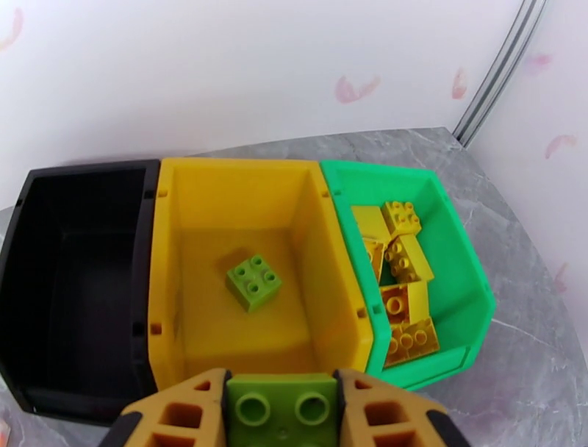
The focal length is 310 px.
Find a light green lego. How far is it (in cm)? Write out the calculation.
Location: (252, 281)
Edges: (239, 264), (267, 300)
Apparent size = sqrt((267 - 239)**2 + (300 - 264)**2) = 46 px
Actual size ~ 3.5 cm
Depth = focal length * actual size / apparent size = 310 * 3.5 / 46 = 23.6 cm
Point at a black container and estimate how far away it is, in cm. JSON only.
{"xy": [76, 255], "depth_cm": 22.7}
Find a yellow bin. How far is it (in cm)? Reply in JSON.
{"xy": [223, 212], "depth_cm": 25.4}
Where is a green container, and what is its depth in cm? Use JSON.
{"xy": [462, 303], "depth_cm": 22.2}
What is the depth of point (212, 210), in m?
0.25
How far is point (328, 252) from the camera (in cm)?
20.2
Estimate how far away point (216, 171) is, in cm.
21.6
